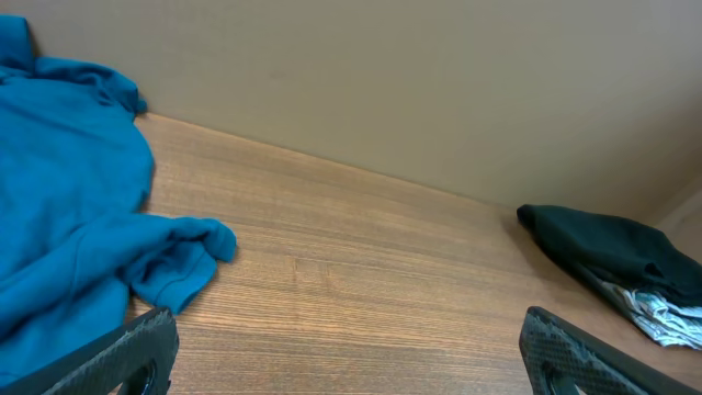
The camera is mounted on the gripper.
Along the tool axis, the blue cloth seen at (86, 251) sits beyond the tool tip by 13.2 cm.
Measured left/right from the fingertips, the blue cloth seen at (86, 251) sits 18.4 cm to the left.
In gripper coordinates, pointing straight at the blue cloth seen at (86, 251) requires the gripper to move down.
